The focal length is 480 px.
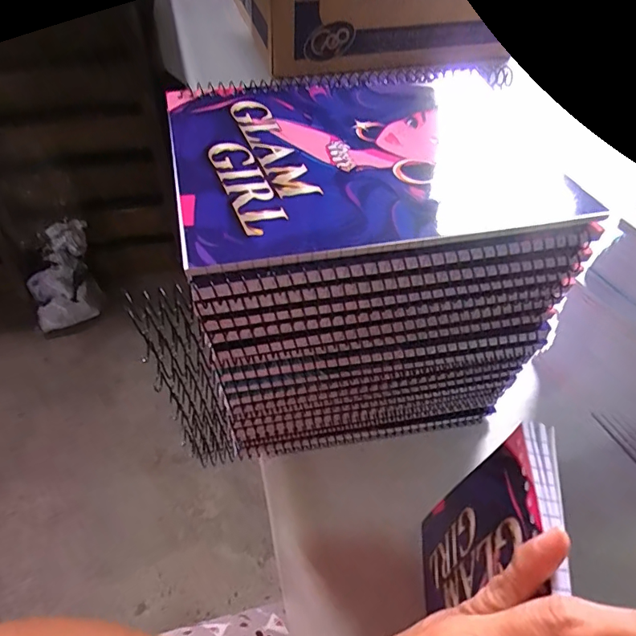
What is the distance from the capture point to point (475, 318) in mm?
259

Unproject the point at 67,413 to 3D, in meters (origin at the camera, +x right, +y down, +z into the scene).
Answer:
(-0.590, 0.226, 1.119)

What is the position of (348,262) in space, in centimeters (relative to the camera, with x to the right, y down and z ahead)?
(1.3, -2.4, 20.3)

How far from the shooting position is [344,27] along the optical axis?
66.9 cm

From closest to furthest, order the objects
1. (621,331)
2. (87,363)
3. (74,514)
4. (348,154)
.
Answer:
(348,154) → (621,331) → (74,514) → (87,363)

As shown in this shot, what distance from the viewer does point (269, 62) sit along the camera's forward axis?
0.70 metres

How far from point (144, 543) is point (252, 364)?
0.98 metres

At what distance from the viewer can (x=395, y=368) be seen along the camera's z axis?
0.28m

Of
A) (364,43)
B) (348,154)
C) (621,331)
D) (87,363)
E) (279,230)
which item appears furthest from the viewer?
(87,363)

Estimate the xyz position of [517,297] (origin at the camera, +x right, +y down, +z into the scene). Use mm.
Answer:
(106, -11, 252)

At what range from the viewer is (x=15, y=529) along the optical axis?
1.05 meters

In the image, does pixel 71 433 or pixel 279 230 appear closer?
pixel 279 230

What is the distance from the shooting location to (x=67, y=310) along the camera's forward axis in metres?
1.31

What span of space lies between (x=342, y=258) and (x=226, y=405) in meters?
0.12

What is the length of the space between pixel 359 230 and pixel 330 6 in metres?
0.58

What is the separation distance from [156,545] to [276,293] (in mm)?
1033

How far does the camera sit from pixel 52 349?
4.165ft

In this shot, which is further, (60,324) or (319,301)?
(60,324)

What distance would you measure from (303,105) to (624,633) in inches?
10.87

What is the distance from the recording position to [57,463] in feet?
3.56

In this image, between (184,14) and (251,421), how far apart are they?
774 mm

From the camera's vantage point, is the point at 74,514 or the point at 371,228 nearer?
the point at 371,228

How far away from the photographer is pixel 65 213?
130.6 centimetres
